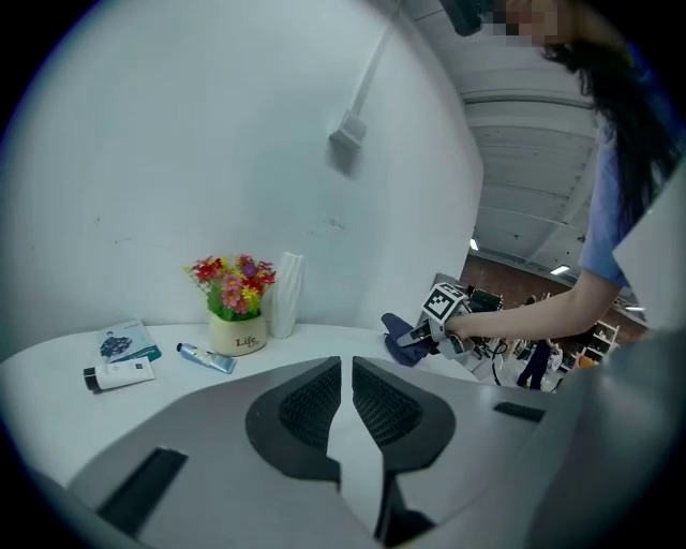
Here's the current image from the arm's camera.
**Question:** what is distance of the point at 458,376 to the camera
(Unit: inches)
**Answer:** The point at 458,376 sits about 15.2 inches away.

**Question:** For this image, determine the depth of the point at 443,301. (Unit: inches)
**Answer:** 12.3 inches from the camera.

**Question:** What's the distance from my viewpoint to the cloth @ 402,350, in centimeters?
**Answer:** It's roughly 39.5 centimeters from the lens.

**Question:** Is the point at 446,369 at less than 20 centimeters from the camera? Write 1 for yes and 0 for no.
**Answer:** 0

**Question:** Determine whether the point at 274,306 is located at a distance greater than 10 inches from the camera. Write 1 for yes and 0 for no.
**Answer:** 1

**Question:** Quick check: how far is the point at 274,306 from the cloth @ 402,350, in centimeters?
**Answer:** Approximately 33.8 centimeters.

